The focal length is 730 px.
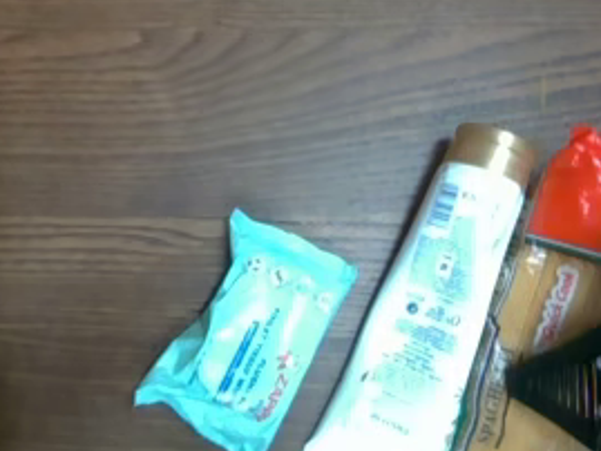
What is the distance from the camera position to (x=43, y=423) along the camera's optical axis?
0.427 m

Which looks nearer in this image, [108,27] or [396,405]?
[396,405]

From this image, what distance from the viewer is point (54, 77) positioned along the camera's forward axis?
1.477 feet

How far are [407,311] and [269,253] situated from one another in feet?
0.270

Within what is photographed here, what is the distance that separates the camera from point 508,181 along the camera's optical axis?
1.360ft

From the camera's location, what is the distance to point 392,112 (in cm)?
46.1

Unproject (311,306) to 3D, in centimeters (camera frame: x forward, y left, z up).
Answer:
(42.0, -0.5, -4.5)

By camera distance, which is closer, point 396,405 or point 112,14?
point 396,405

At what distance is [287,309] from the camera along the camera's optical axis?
1.361ft

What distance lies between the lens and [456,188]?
415mm

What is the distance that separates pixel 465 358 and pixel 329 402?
82 millimetres

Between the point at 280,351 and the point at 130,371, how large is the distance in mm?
94

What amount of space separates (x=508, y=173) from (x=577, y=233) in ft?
0.154

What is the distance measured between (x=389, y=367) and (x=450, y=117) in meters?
0.159

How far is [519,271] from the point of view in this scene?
419 mm

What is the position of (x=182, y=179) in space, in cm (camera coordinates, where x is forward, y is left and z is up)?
(44.8, 7.4, 2.9)

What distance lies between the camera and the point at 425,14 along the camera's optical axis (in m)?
0.470

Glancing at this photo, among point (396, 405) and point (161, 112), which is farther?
point (161, 112)

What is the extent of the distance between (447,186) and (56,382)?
0.838ft

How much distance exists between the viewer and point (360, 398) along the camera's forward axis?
0.419 metres

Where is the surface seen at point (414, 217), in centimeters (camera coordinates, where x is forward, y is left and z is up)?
(45.3, -6.7, 0.6)
